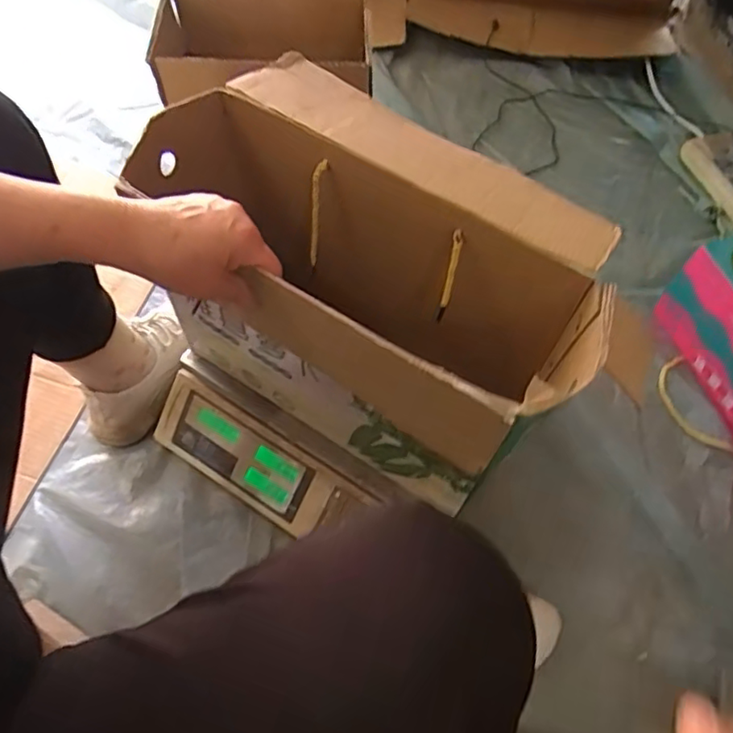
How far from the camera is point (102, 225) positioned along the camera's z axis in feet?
1.247

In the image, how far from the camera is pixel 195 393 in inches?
27.78

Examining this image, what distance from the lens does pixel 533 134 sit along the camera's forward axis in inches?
42.13

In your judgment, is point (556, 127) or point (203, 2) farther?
point (556, 127)

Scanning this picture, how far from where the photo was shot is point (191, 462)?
28.66 inches

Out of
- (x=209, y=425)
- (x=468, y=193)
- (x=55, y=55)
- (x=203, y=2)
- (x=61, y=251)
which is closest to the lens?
(x=61, y=251)

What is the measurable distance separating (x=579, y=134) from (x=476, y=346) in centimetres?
65.8

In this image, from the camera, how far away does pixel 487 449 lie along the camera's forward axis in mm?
420

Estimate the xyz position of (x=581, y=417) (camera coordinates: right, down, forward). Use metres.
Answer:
(0.281, 0.067, 0.793)

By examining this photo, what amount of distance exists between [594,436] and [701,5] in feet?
2.924

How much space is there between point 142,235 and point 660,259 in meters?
0.788

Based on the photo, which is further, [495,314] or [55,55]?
[55,55]

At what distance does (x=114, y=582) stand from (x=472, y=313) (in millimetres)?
495

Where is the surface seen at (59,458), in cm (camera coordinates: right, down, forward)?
(-37.6, 11.3, 74.2)

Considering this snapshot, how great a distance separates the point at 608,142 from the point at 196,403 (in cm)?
82.4

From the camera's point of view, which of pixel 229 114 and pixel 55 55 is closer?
pixel 229 114

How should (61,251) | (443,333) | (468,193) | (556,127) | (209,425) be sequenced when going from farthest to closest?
(556,127) → (209,425) → (443,333) → (468,193) → (61,251)

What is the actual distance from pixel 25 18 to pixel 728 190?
1.459 m

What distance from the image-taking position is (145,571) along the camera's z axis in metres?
0.680

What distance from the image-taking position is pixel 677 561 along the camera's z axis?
68.6 centimetres

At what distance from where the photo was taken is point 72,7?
4.181ft

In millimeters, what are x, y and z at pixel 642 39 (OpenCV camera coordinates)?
(556, -658, 1221)

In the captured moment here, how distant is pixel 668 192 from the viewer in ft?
3.189
